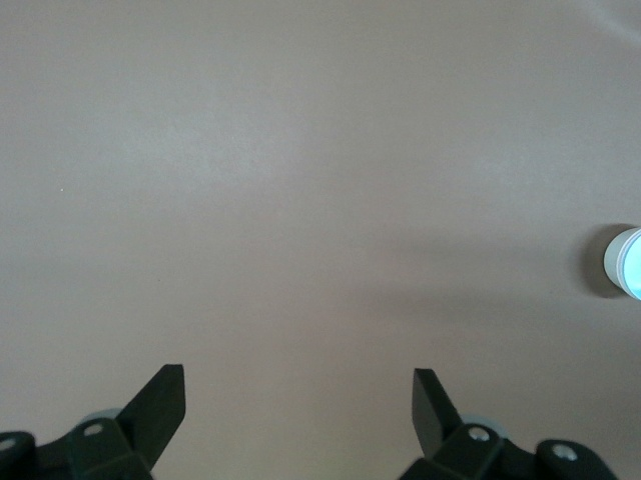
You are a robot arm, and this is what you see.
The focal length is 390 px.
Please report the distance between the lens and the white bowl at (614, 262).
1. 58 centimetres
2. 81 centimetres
1

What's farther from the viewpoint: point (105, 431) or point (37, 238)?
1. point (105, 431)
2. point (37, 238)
2

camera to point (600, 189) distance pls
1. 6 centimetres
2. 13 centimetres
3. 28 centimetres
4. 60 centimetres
4

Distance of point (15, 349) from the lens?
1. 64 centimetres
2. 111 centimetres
1

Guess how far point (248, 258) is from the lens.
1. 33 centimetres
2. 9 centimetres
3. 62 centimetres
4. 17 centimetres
3

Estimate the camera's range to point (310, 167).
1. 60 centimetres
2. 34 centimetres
1

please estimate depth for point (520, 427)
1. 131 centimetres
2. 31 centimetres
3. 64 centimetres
3

